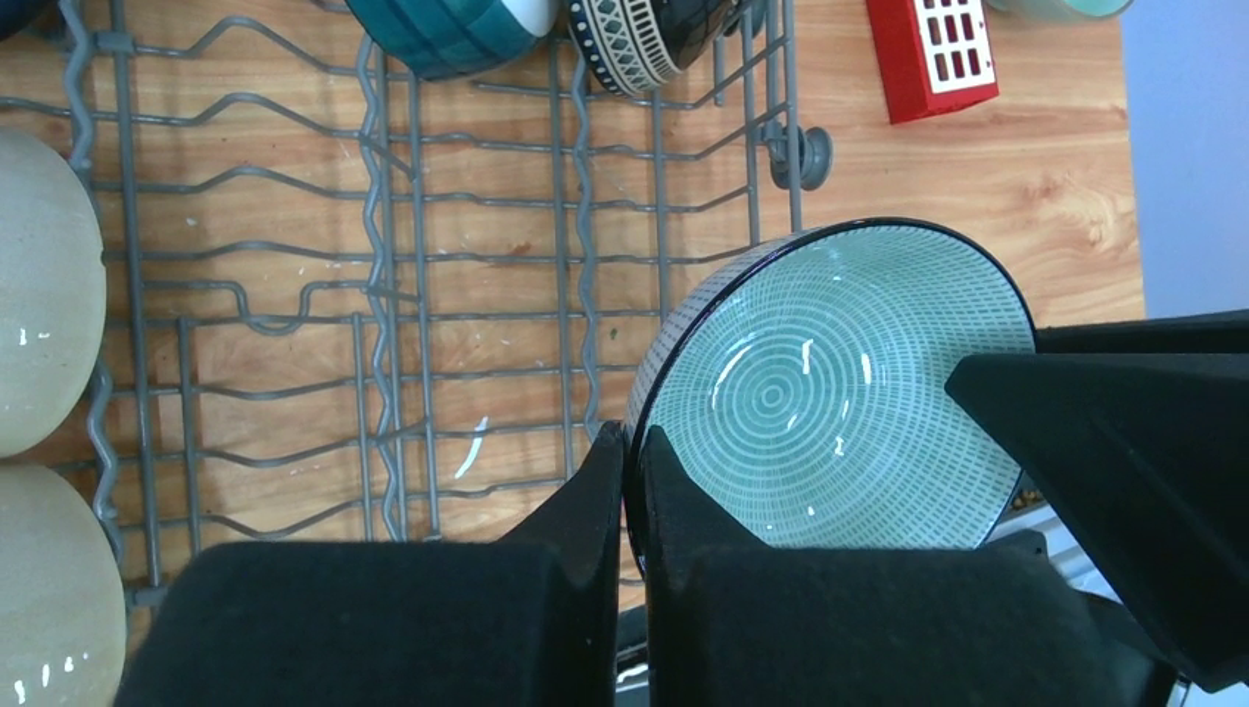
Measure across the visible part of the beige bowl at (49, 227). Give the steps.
True size: about 9.2 cm
Edge pixels: (53, 150), (53, 430)
Size in the image = 430 - 150 = 280 px
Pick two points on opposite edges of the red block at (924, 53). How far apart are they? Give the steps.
True size: about 6.9 cm
Edge pixels: (878, 62), (988, 41)
Size in the image = sqrt((988 - 878)^2 + (62 - 41)^2) = 112 px
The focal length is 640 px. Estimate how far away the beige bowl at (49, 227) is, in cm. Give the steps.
Distance = focal length * true size / size in the image = 640 * 9.2 / 280 = 21.0 cm
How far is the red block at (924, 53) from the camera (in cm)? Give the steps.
Distance = focal length * true size / size in the image = 640 * 6.9 / 112 = 39.4 cm
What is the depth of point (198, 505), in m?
0.28
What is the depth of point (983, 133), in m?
0.45
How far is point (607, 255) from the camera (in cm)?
34.7
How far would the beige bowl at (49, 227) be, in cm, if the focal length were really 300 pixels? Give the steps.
Distance = focal length * true size / size in the image = 300 * 9.2 / 280 = 9.9 cm
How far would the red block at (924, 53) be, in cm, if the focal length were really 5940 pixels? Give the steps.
Distance = focal length * true size / size in the image = 5940 * 6.9 / 112 = 365.9 cm
